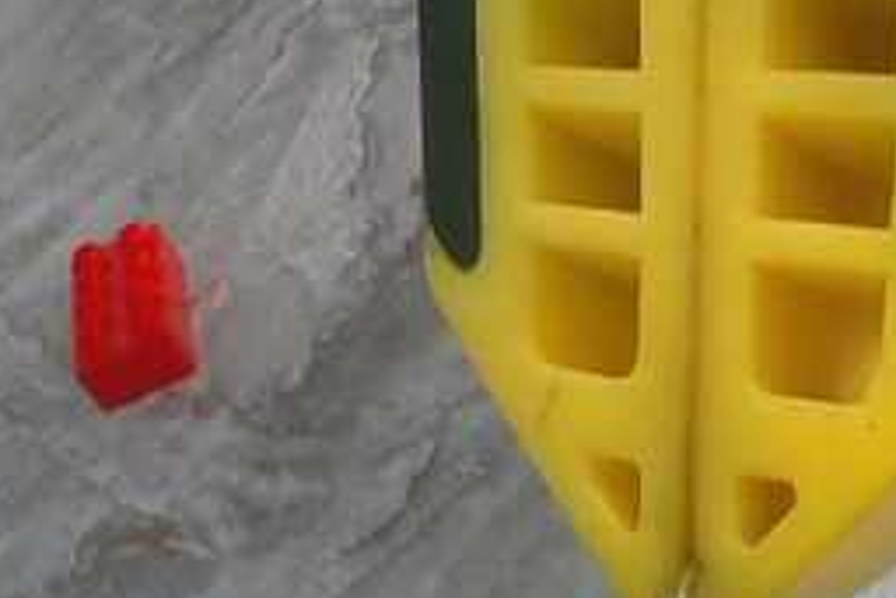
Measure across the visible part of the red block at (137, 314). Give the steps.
Physical size ~ 3.7 cm
Endpoints: (72, 321), (194, 309)
Size in pixels = sqrt((194 - 72)**2 + (321 - 309)**2) = 123 px
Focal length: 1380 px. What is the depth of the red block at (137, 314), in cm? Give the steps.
Distance = focal length * physical size / size in pixels = 1380 * 3.7 / 123 = 41.5 cm
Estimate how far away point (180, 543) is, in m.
0.375
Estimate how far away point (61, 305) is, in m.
0.476
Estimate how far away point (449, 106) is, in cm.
11.1
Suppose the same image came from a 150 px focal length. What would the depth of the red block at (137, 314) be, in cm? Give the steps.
Distance = focal length * physical size / size in pixels = 150 * 3.7 / 123 = 4.5 cm
